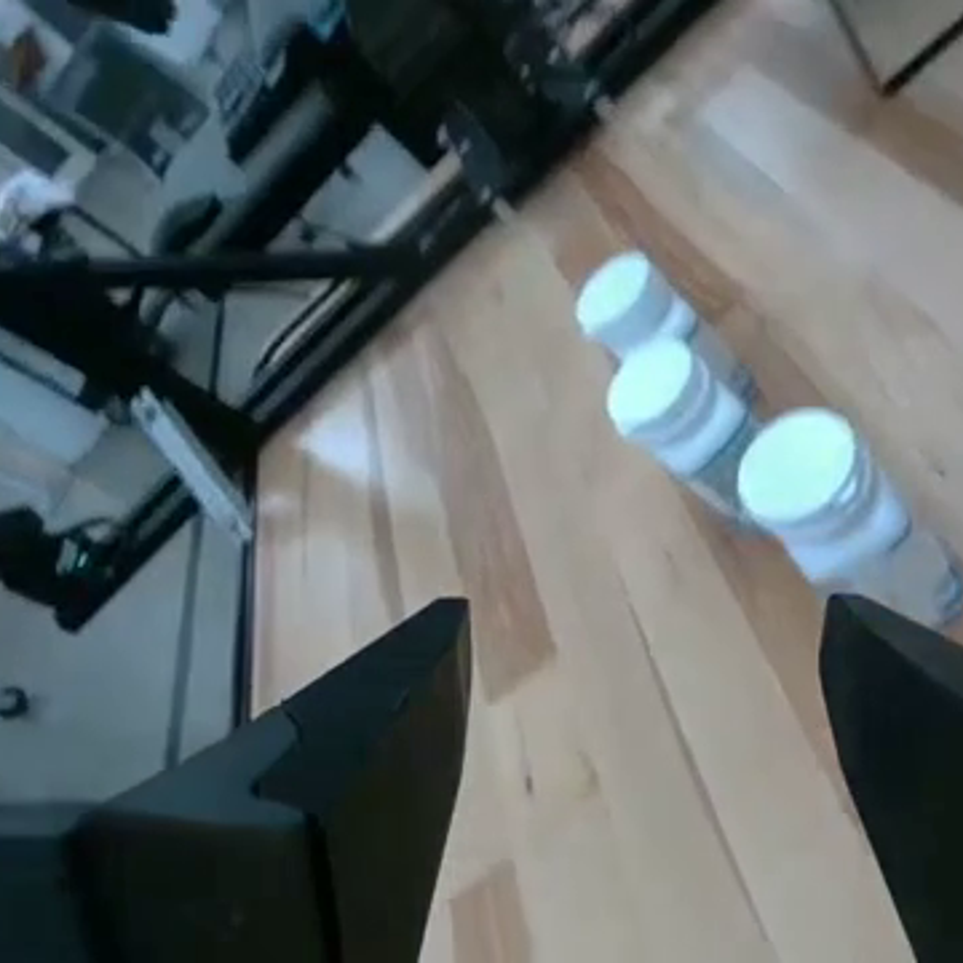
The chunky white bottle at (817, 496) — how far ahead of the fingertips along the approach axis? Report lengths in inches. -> 5.6 inches
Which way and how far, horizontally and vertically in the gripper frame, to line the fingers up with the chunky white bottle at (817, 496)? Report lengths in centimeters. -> right by 6.3 centimeters / down by 3.5 centimeters
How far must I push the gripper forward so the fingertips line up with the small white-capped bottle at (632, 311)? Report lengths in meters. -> 0.276 meters
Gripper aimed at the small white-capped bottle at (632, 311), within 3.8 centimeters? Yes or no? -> yes
